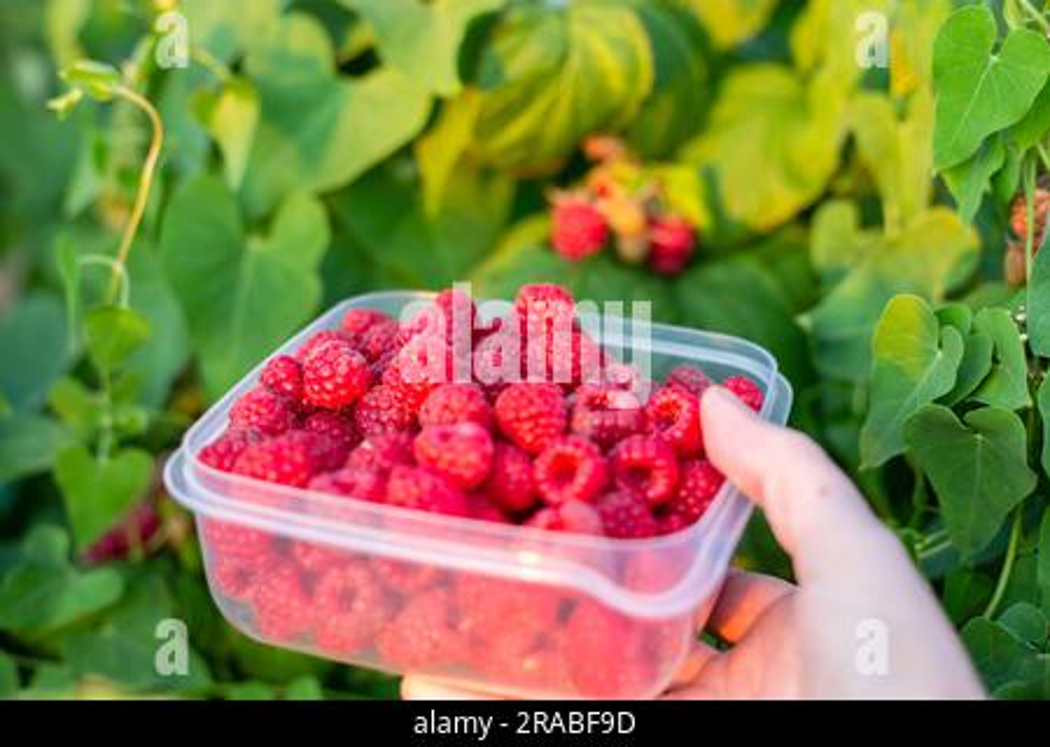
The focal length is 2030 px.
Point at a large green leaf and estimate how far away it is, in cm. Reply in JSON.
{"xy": [241, 276], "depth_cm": 77.7}
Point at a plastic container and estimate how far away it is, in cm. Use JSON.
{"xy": [470, 563], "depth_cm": 50.0}
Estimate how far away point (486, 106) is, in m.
0.783
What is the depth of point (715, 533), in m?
0.521
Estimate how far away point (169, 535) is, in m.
0.840
